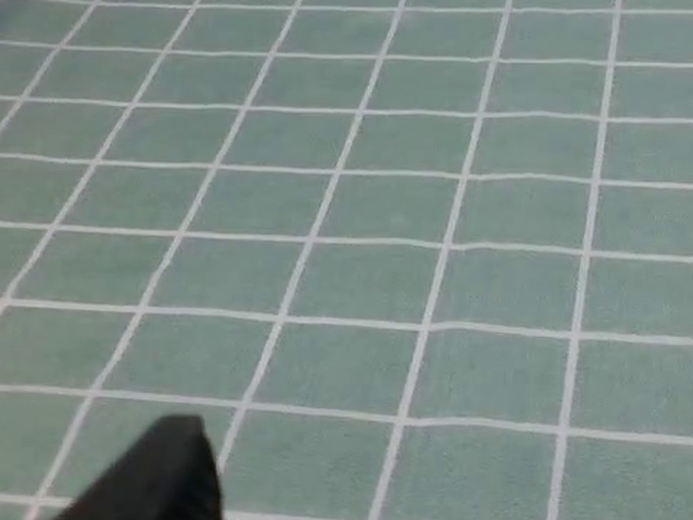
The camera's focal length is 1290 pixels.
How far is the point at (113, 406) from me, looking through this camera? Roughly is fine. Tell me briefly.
Approximately 0.39 m.
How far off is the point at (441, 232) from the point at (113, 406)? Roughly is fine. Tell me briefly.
Looks like 0.12 m.
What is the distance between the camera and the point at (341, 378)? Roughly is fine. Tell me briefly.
The camera is 0.38 m from the point at (341, 378).
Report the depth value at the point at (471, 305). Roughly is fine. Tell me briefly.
That's 0.40 m.
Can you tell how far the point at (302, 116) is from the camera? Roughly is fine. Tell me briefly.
0.49 m, roughly.
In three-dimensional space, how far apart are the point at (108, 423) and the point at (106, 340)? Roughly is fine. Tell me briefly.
Roughly 0.04 m in a straight line.
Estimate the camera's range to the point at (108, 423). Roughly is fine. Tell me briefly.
About 0.38 m.
